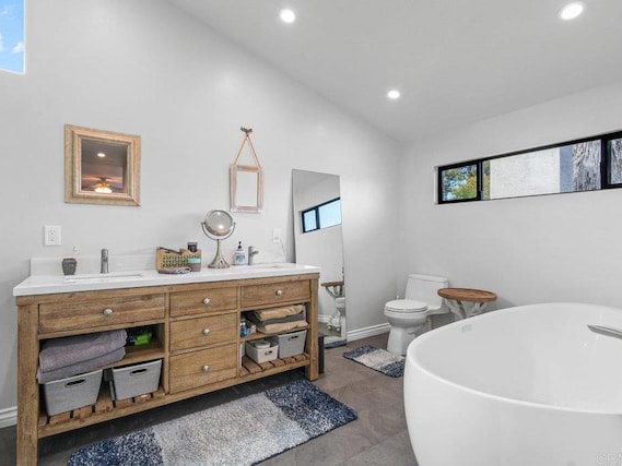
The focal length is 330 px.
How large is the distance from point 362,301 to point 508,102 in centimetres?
231

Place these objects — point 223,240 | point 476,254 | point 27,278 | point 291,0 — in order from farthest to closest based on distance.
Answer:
point 476,254
point 223,240
point 291,0
point 27,278

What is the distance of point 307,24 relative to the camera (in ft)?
7.98

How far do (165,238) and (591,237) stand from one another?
3.19 meters

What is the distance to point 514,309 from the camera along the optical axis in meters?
2.37

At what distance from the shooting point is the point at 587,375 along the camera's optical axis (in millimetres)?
2160

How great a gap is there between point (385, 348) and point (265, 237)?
1.62 metres

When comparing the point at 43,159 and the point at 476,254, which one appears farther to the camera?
the point at 476,254

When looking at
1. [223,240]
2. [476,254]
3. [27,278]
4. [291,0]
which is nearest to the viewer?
[27,278]

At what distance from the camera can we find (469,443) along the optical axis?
1.20 meters

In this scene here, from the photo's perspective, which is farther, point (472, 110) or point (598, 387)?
point (472, 110)

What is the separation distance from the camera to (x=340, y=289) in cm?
340

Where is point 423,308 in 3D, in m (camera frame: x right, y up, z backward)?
(1.02, -0.69, -3.06)

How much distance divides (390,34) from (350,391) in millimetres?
2607

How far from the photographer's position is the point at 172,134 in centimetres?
246

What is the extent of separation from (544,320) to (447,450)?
5.19 feet

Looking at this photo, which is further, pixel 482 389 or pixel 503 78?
pixel 503 78

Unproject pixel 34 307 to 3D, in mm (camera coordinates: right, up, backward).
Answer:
(-1341, -360, -1561)

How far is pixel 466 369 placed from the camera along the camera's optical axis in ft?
6.63

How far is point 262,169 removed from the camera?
2920 mm

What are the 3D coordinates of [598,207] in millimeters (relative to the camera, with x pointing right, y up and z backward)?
(2134, 187, -2549)

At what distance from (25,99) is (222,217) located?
1.40 metres

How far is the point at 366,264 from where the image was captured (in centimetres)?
369
